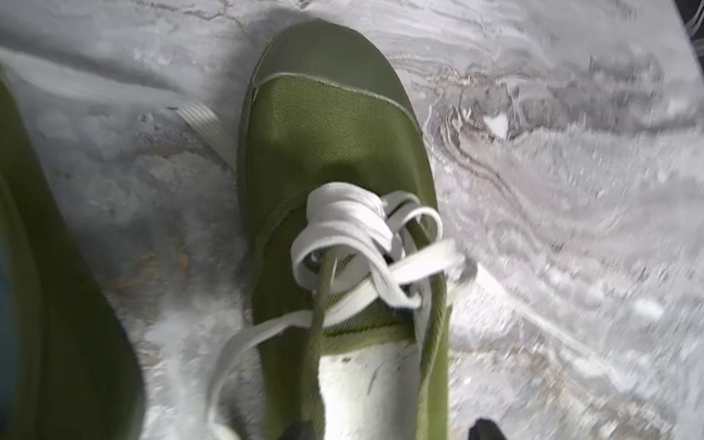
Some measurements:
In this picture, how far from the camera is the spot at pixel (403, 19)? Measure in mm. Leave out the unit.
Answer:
275
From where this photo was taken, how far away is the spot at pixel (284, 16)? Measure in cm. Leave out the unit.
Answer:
24.5
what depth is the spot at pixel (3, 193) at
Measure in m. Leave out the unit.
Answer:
0.129
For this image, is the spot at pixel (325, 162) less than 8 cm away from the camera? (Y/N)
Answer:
N
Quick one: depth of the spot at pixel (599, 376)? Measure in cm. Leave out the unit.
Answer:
27.3
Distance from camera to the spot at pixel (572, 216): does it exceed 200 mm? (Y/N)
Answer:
Y
